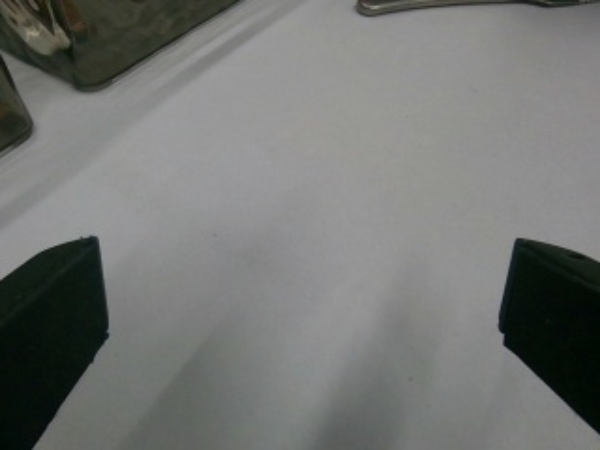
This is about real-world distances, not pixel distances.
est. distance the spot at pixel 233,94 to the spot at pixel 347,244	99 mm.
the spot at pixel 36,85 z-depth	187 mm.
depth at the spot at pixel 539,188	185 mm.
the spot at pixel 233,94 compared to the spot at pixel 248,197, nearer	The spot at pixel 248,197.
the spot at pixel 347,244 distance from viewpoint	154 mm.
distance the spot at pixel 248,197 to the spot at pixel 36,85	124 mm.
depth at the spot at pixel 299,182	169 mm.
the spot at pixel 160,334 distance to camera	124 mm.
